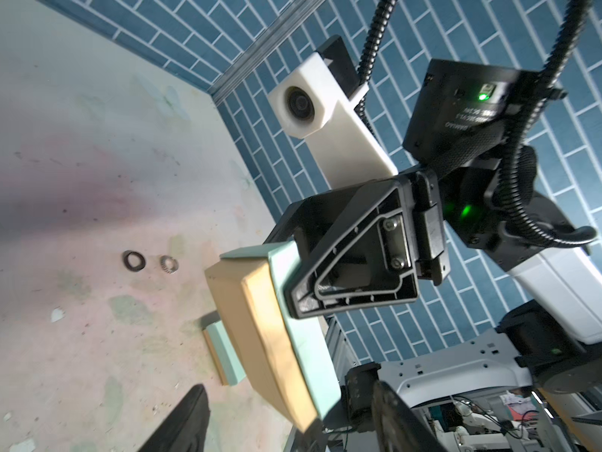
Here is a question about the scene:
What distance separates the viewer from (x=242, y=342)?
0.377 ft

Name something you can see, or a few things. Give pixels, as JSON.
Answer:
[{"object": "black ring", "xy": [133, 259]}, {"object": "pale ring", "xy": [169, 264]}]

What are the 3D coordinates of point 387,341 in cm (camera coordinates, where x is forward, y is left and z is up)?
(70.2, -24.1, -30.5)

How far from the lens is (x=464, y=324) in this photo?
0.64 metres

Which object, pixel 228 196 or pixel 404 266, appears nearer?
pixel 404 266

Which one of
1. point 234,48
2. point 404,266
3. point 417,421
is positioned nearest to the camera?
point 417,421

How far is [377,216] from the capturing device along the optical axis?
12.9 cm

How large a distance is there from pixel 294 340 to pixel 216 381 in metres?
0.28

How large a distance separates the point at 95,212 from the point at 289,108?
0.28 meters

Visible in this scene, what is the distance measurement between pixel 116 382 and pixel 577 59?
2.901 feet

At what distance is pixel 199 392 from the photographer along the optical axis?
0.08 m

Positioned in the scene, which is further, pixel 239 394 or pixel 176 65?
pixel 176 65

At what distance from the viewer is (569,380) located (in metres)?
0.30

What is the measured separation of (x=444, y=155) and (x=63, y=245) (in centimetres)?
34.5

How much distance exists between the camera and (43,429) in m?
0.17

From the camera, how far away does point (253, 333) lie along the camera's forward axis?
0.10 meters

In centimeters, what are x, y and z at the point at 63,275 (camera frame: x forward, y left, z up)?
(22.9, 22.8, -4.4)

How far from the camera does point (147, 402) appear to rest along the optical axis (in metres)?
0.24
